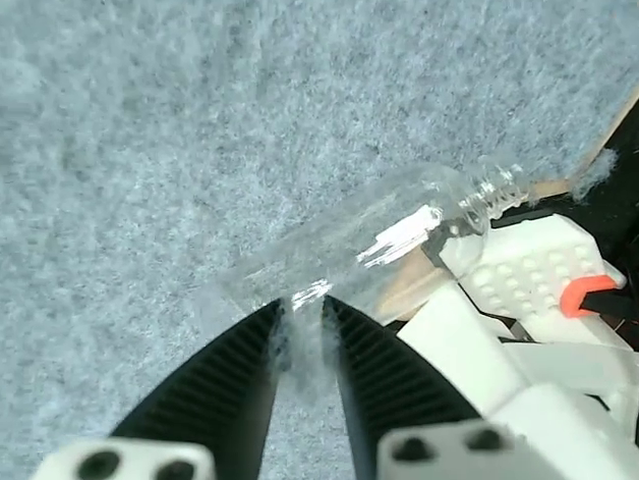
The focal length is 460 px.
[INFO] point <216, 15> to point <472, 47> dist (inches): 3.0
[INFO] sensor-to-point <244, 339> distance (inches): 4.5
[INFO] sensor-to-point <472, 47> distance (inches): 5.5
